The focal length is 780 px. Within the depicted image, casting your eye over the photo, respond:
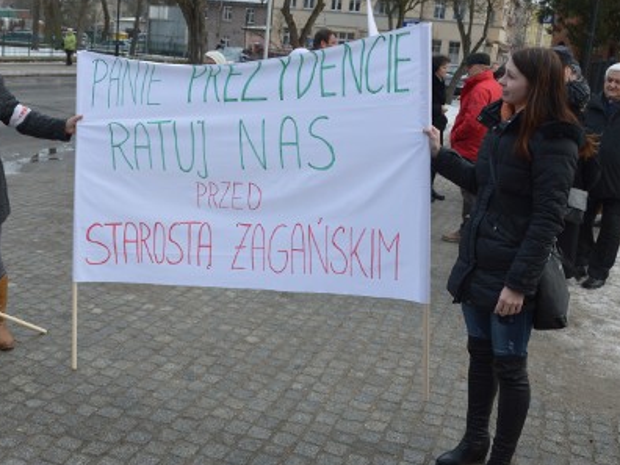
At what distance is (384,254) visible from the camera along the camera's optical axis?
384 cm

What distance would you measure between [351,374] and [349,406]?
0.42m

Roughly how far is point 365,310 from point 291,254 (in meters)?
1.91

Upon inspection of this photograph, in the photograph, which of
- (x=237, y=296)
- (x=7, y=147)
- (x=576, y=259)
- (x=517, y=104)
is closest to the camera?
(x=517, y=104)

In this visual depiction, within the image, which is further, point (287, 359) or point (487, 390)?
point (287, 359)

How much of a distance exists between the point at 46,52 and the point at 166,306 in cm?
3883

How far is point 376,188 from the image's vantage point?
12.4ft

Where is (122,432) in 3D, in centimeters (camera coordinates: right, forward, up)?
(-87, 363, -93)

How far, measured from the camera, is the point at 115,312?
5.20 meters

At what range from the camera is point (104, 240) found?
4081 mm

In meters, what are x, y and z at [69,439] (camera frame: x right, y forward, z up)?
(-1.10, 3.53, -0.94)

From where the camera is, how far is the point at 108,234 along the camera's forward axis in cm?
407

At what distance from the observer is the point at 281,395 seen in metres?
4.18

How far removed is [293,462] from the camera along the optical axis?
11.6 ft

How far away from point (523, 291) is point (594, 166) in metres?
1.15

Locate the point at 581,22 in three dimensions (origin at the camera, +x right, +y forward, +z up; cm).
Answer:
(774, 2272, 601)

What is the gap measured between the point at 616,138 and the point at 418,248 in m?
3.81

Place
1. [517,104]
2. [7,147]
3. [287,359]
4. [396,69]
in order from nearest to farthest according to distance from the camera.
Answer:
1. [517,104]
2. [396,69]
3. [287,359]
4. [7,147]

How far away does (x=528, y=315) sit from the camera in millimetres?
3213

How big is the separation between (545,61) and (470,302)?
102 cm

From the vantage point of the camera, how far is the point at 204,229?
3997 millimetres

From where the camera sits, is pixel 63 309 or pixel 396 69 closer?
pixel 396 69

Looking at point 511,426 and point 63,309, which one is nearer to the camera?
point 511,426
